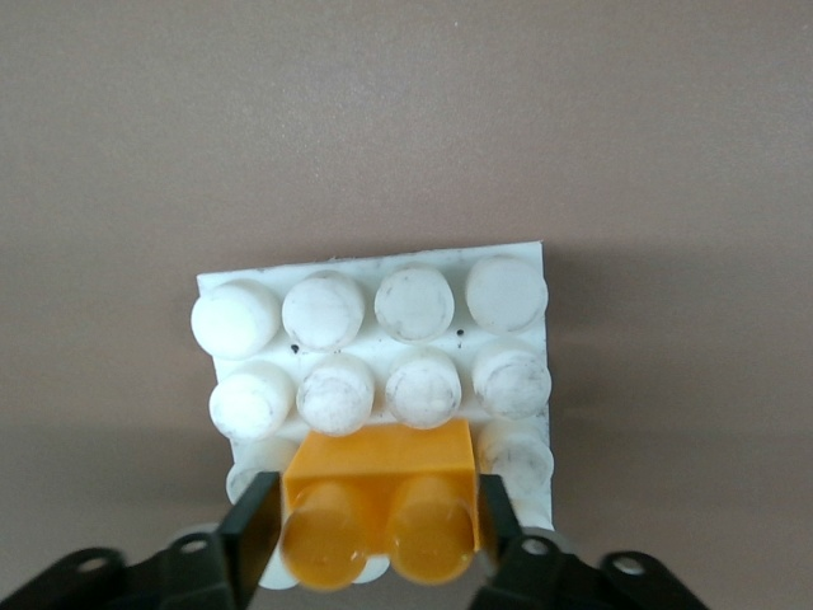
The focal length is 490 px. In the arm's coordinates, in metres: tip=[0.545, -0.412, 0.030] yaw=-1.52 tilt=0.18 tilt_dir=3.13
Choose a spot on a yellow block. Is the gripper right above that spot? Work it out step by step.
Yellow block: pixel (381, 496)
Spot straight below the gripper: (379, 496)
Gap right in the picture ≈ 0.001 m
Gap up in the picture ≈ 0.006 m
Picture right, in the arm's axes = (cos(yaw), sin(yaw)) = (cos(-1.52), sin(-1.52)) = (0.051, -0.999)
Picture up, in the arm's axes = (-sin(yaw), cos(yaw)) = (0.999, 0.051)
Move = gap right × picture right + gap up × picture up = 0.001 × (0.051, -0.999) + 0.006 × (0.999, 0.051) = (0.006, -0.001) m
Target = tip + move = (0.545, -0.412) + (0.006, -0.001) = (0.551, -0.413) m
Distance to move = √(0.006² + (-0.001)²) = 0.006 m
Lined up (within 0.02 m)? 0.006 < 0.02, so yes
